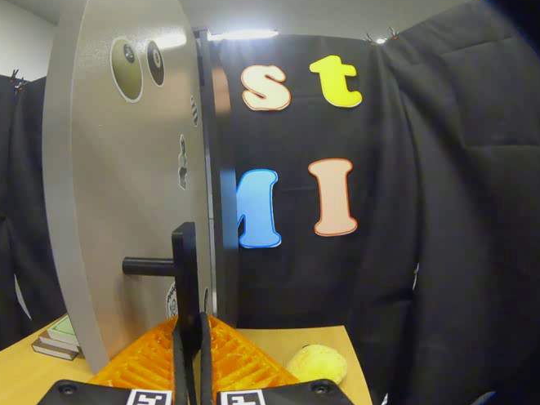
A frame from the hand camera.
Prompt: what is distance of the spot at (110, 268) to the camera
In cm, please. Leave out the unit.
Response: 9.5

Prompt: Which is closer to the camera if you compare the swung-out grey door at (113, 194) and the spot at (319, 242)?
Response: swung-out grey door at (113, 194)

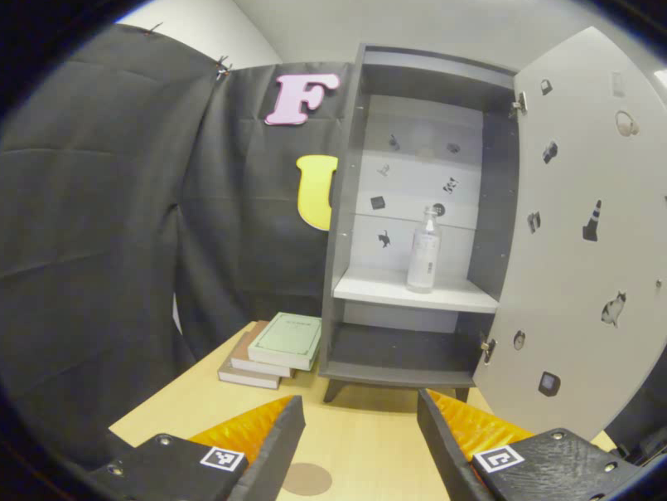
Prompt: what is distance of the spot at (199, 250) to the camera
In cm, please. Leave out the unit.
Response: 98.9

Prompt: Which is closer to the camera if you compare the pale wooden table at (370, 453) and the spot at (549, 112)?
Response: spot at (549, 112)

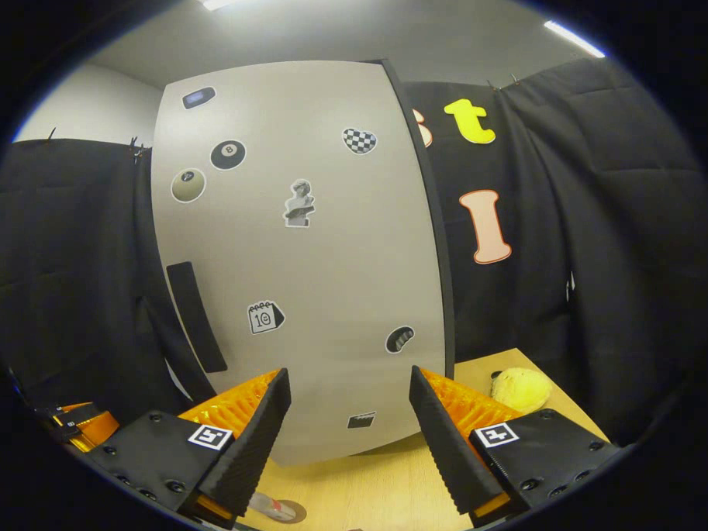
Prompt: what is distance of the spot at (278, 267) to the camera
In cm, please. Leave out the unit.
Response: 25.9

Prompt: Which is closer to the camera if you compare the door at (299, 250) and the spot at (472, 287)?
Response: door at (299, 250)

